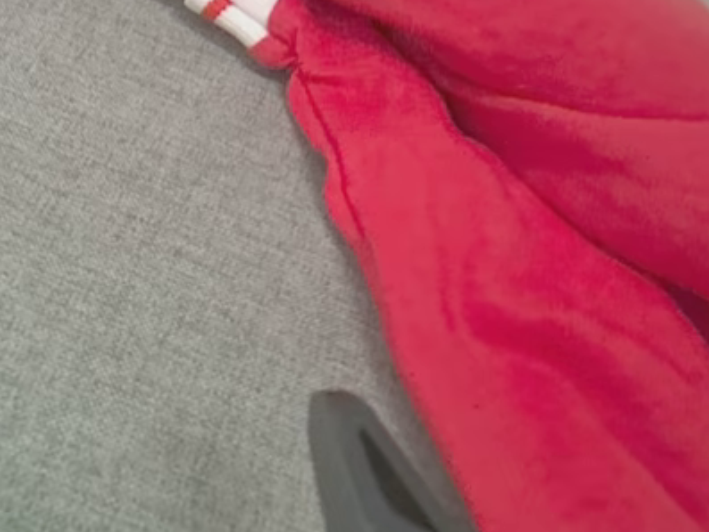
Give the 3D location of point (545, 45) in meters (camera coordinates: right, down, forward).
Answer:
(0.035, -0.042, 0.181)

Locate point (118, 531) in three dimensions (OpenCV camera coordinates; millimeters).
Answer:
(-36, 41, 130)

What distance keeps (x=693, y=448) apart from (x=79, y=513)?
0.104m

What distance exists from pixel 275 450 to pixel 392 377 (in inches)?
1.10

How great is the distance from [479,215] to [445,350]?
0.032 m

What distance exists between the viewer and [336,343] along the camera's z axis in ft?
0.538

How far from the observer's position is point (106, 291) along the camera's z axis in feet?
0.495

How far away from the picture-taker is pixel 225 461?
5.63 inches

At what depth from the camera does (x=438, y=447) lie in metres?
0.149

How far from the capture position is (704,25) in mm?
188

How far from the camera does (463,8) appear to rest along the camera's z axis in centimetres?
18.1

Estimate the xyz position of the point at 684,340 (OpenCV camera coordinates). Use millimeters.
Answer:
(59, 14, 180)

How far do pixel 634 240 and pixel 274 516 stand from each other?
88 millimetres

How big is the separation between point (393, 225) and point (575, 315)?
36 mm

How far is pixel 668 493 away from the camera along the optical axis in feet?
0.530

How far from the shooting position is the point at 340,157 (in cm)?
17.9

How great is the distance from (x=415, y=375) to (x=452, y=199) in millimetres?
41

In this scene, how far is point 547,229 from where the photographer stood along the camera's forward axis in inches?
7.26
